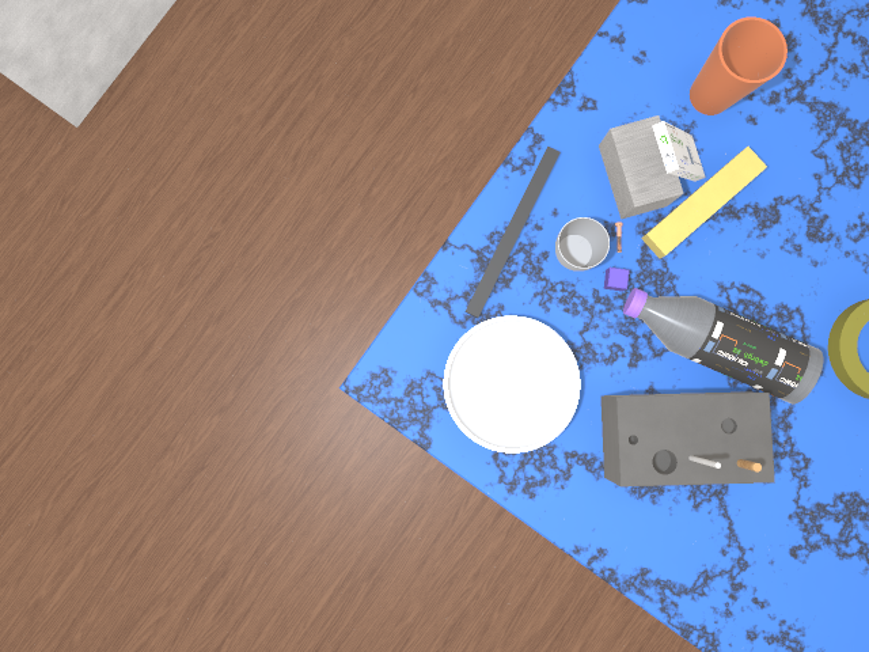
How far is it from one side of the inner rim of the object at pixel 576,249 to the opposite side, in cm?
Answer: 5.2 centimeters
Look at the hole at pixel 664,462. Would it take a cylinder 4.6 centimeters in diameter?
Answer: no
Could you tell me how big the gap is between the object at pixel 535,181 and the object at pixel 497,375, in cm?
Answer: 1.5 centimeters
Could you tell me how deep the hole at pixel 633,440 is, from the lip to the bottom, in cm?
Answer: 1.6 centimeters
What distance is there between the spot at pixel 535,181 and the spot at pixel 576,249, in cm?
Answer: 8.8 centimeters
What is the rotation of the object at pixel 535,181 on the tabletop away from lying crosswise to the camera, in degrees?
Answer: 63 degrees
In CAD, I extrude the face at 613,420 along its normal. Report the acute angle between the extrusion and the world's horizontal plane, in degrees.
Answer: 2 degrees
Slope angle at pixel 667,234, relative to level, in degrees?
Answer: 0 degrees
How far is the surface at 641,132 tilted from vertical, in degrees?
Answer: 90 degrees
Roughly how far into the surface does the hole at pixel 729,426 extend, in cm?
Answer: 0.8 centimeters
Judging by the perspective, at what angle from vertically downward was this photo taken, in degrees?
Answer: 5 degrees
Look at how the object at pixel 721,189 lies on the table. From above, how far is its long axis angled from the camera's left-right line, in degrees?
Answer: 41 degrees
